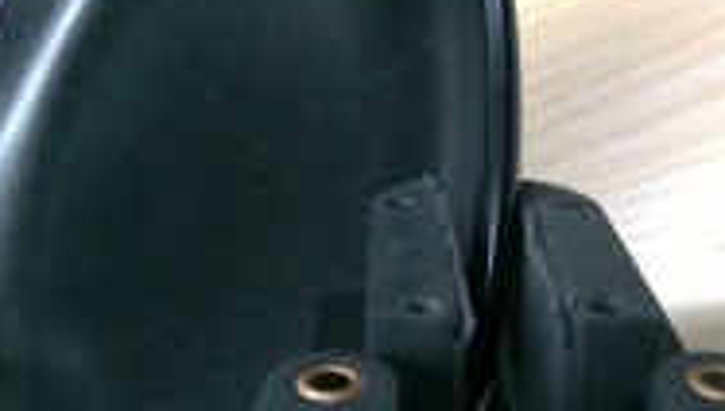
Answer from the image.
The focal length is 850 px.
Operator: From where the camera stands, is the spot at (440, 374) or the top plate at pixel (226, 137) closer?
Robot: the spot at (440, 374)
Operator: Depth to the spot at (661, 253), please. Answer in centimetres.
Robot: 23.0 cm
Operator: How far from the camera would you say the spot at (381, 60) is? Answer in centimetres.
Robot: 16.7 cm
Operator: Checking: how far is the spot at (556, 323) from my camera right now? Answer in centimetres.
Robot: 7.8 cm
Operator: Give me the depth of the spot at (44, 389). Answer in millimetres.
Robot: 219 mm
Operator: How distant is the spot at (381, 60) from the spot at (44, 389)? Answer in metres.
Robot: 0.125 m
